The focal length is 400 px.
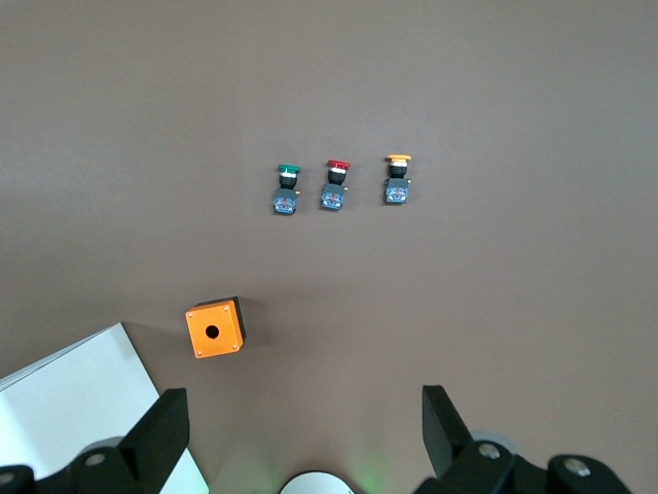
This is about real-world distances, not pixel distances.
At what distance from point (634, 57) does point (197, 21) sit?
71.6 cm

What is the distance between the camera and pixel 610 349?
708 mm

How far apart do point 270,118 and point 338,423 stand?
0.549 meters

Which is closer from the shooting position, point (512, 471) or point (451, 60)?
point (512, 471)

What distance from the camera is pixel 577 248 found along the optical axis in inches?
27.01

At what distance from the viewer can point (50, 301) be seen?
0.690 meters

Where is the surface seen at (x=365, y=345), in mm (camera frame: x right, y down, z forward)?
(61, 171, 705)

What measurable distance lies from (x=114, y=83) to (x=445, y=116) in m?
0.550

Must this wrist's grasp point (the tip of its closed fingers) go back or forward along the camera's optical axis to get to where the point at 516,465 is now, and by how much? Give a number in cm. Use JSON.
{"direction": "back", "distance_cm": 6.3}

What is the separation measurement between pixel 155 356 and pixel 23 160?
1.315 feet

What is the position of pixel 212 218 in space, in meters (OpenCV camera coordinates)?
(-0.202, -0.051, 0.677)

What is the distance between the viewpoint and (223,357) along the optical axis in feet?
2.311

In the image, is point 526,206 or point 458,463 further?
point 526,206

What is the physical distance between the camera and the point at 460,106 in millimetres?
657

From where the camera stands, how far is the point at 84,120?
657 mm

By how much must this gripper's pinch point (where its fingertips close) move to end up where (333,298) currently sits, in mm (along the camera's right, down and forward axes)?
(15, 28, 531)

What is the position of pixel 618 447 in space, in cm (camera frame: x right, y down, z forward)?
(53.2, 36.7, 73.0)

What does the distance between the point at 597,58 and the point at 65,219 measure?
93.3cm

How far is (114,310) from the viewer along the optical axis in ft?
2.272

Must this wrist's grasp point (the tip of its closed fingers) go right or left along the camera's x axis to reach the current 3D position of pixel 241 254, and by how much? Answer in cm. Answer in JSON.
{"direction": "left", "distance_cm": 14.4}

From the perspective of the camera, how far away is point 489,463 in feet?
0.324

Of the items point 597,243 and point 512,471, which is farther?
point 597,243

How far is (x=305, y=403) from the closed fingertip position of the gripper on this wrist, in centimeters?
59.6

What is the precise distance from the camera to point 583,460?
0.096 m

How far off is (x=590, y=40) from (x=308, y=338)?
0.683 meters
